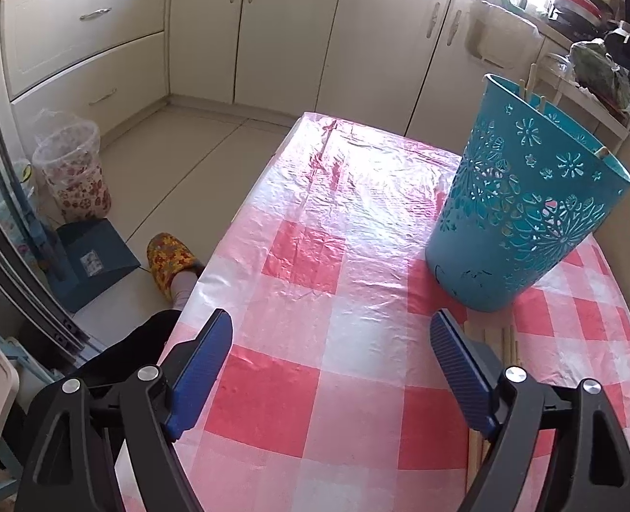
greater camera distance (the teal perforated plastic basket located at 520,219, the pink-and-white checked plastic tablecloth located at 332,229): pink-and-white checked plastic tablecloth
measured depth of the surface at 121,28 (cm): 67.9
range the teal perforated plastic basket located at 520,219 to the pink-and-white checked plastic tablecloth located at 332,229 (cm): 14.9
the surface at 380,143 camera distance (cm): 35.9
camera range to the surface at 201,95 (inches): 45.1
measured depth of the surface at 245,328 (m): 0.179
